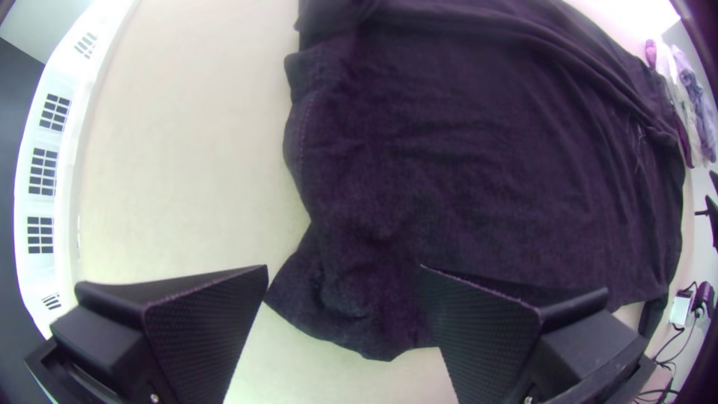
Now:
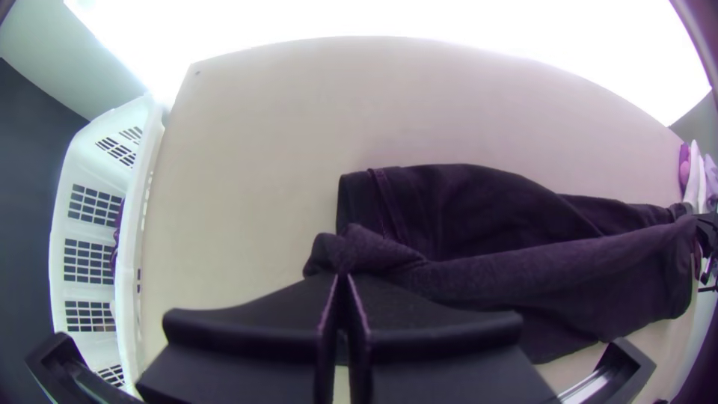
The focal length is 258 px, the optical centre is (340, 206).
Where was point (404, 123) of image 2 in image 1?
out of view
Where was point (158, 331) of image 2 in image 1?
[104, 125]
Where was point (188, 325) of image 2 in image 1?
on the gripper
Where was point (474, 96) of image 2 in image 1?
out of view
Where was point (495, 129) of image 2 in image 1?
out of view
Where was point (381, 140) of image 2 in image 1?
out of view
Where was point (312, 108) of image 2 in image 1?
out of view
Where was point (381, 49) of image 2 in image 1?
out of view
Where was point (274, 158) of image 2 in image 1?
out of view
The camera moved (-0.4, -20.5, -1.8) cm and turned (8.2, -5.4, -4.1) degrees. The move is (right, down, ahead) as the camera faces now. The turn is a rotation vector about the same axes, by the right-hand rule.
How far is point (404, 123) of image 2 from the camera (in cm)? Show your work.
Same point in image 1: out of view, so can't triangulate
Depth by eye ≈ 22.3 cm
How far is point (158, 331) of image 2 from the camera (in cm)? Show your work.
Same point in image 1: (104, 125)
Lens distortion: too large to triangulate
Depth by eye ≈ 20.6 cm
